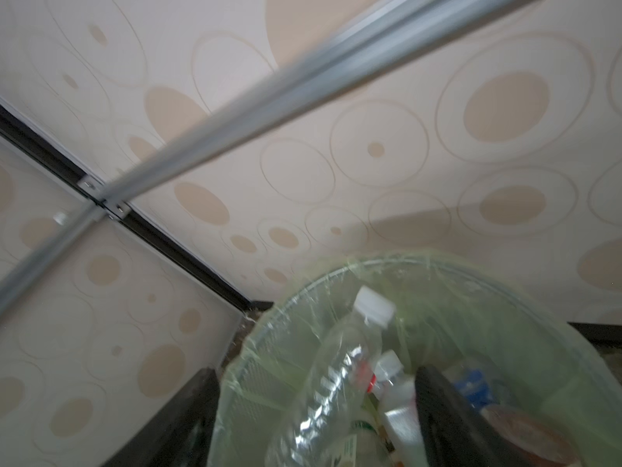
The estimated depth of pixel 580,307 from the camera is 35.1 cm.
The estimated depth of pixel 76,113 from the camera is 39.4 cm.
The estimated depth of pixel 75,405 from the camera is 49.3 cm.
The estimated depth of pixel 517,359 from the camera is 18.1 cm.
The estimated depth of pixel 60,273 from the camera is 49.4 cm.
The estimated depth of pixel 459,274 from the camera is 18.8 cm.
